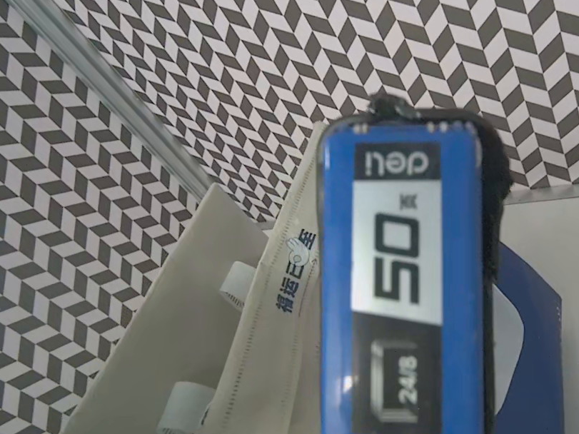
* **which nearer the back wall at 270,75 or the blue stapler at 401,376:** The blue stapler.
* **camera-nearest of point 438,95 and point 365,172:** Point 365,172.
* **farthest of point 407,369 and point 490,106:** Point 490,106.
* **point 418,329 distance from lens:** 7 centimetres.
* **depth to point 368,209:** 7 centimetres.
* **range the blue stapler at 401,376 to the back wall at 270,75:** 56 centimetres.
